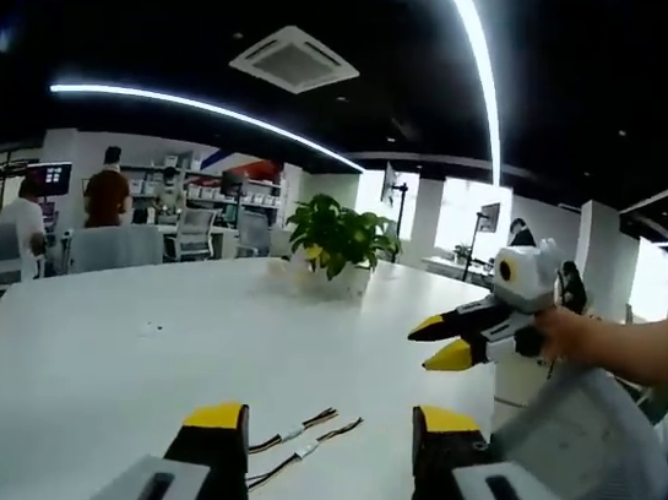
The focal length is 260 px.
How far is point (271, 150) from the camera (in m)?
5.675
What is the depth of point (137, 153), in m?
3.483
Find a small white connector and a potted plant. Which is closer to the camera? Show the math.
Small white connector: pixel (303, 450), depth ≈ 24.6 cm
Potted plant: pixel (335, 245), depth ≈ 78.5 cm
Compare the depths: 24.6 < 78.5
Closer: small white connector
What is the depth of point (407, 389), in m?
0.400
